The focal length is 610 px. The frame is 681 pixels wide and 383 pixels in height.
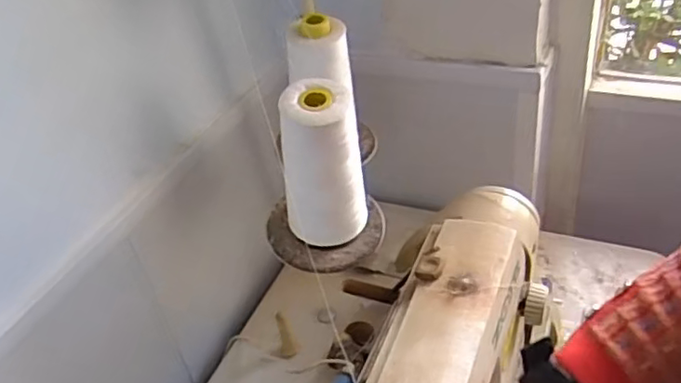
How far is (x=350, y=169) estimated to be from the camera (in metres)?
0.552

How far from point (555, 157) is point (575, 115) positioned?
74mm

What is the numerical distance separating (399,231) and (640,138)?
371 mm

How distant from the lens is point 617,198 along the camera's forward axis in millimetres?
945

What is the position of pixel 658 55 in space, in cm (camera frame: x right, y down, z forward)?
(88.8, -38.2, 170.5)

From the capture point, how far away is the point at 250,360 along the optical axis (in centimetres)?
78.1

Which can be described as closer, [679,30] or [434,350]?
[434,350]

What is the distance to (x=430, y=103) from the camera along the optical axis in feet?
2.805

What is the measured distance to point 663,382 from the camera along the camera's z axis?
1.138 feet

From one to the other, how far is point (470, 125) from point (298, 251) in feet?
1.344

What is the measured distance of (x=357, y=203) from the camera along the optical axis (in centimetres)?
58.1

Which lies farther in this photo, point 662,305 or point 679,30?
point 679,30

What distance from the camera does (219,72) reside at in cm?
77.8

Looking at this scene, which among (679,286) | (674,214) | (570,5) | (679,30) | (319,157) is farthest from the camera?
(679,30)

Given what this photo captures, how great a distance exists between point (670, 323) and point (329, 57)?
0.400 m

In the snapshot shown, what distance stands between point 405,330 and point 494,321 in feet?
0.269

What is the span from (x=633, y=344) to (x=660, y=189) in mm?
651

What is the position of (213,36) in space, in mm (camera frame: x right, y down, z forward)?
(-163, -199, 764)

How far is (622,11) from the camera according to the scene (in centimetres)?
175.4

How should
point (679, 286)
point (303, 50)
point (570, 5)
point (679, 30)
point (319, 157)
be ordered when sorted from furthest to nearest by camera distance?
point (679, 30), point (570, 5), point (303, 50), point (319, 157), point (679, 286)

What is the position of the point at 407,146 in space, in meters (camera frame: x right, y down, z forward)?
(0.105, -0.072, 0.958)

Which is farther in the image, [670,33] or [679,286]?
[670,33]

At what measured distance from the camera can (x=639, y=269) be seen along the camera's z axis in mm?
828
